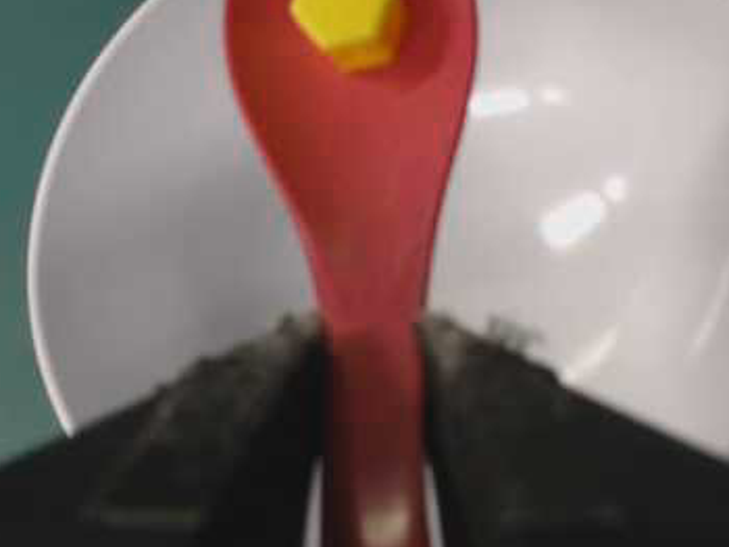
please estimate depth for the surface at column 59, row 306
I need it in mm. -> 268 mm
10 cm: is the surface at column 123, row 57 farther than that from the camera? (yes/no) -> Yes
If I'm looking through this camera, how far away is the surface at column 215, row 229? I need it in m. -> 0.309 m
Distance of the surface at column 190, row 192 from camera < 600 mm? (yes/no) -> Yes
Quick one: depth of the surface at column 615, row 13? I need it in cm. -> 29.1 cm
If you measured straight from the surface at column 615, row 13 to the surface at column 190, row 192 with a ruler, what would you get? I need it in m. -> 0.101 m
